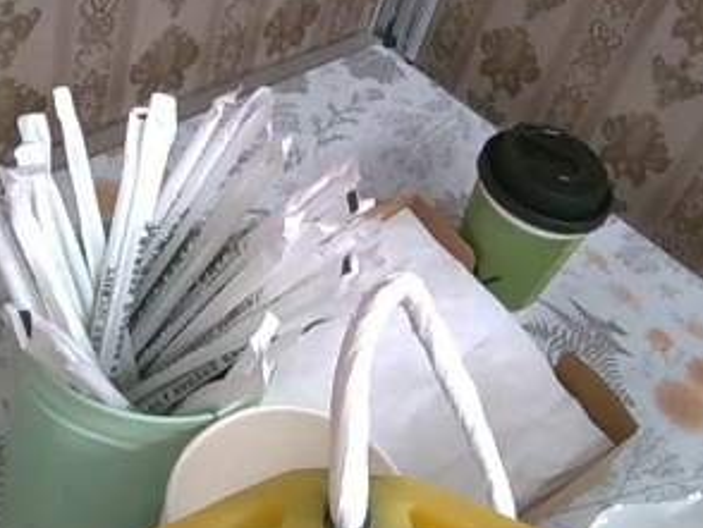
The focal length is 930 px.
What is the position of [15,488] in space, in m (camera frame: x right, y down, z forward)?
(-0.146, 0.097, 0.408)

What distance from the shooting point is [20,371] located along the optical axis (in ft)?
1.155

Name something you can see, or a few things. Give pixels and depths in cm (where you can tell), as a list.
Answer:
- mint-green holder (87, 471): 36.2 cm
- cream cup (249, 462)

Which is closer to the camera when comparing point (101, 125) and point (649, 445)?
point (649, 445)

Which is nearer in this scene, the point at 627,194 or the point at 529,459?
the point at 529,459

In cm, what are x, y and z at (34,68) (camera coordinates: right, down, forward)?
(-21.0, -13.0, 60.4)

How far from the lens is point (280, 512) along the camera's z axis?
0.084 m

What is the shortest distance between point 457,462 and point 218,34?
399 millimetres

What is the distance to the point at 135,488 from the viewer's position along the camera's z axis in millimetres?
368

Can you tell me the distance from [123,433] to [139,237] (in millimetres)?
85

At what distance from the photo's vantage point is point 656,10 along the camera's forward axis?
2.450 feet

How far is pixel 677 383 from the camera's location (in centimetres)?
65.7

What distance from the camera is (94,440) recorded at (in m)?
0.348

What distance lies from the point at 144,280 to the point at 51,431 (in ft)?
0.272

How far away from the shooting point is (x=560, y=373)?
0.568 metres

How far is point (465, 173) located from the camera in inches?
29.70

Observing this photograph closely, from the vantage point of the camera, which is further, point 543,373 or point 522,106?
point 522,106

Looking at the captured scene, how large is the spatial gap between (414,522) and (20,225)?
0.280 m
